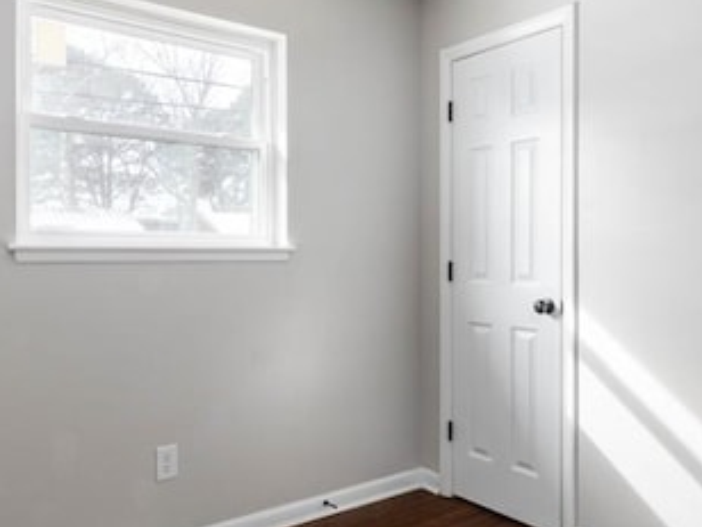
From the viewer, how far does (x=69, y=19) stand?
251cm

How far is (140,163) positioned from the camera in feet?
8.73

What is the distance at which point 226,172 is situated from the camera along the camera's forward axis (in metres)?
2.90

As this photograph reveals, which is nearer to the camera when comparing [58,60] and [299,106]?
[58,60]

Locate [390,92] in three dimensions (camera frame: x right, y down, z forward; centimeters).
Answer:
(21, -87, 334)

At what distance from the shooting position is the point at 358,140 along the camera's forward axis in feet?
10.6

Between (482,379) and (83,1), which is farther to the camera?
(482,379)

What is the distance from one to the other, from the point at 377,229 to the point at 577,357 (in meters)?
1.15

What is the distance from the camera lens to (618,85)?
254 cm

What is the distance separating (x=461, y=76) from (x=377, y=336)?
1346 mm

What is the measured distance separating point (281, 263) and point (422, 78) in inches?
50.0

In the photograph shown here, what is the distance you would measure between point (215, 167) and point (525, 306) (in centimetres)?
148

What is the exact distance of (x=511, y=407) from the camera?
2.99 meters

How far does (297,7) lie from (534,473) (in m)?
2.32

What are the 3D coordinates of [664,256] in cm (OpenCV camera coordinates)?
(115, -3, 239)

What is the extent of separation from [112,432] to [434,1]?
2518 mm

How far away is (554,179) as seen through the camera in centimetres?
278

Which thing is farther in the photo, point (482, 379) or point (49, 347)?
point (482, 379)

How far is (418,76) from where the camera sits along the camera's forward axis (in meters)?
3.45

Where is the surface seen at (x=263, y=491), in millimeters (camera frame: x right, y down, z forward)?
(-377, 992, 2932)

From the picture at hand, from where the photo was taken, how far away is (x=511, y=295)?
298 cm
